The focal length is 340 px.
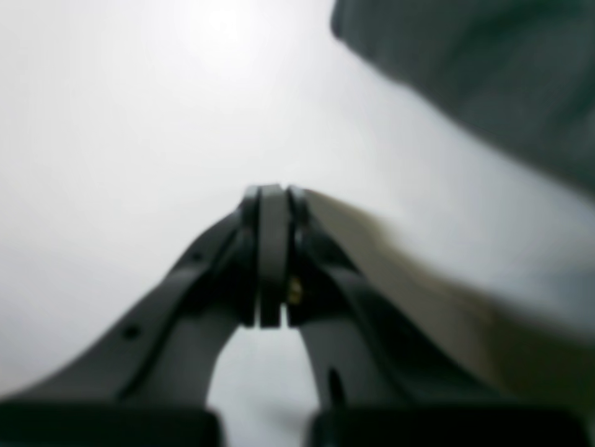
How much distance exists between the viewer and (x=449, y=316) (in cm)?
11.8

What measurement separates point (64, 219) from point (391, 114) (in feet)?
0.545

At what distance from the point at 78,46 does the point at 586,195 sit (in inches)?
7.18

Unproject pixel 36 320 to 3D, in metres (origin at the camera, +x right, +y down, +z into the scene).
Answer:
(-0.173, 0.064, 0.207)

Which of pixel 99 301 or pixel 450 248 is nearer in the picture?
pixel 450 248

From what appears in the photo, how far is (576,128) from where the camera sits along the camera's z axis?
92mm

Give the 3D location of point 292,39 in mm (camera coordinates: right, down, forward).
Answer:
(-2, -57, 105)

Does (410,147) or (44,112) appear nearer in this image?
(410,147)

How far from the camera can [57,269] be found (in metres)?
0.182

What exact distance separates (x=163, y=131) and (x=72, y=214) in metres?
0.077

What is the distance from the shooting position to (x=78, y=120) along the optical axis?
0.143 m

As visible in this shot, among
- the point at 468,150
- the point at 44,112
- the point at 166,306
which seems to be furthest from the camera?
the point at 44,112

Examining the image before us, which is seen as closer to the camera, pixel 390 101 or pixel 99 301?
pixel 390 101

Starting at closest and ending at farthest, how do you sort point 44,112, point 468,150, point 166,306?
point 166,306
point 468,150
point 44,112

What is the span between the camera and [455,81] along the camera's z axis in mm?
96

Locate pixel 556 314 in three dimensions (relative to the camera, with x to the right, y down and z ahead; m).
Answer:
(0.078, 0.027, 0.108)

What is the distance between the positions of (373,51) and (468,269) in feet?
0.238

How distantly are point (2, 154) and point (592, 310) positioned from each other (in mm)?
261

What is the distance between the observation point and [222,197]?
132 mm

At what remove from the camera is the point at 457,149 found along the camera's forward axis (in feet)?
0.334

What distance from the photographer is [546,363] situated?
0.372 feet

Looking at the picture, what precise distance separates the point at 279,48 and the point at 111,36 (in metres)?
0.071

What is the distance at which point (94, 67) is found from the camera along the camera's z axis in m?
0.131
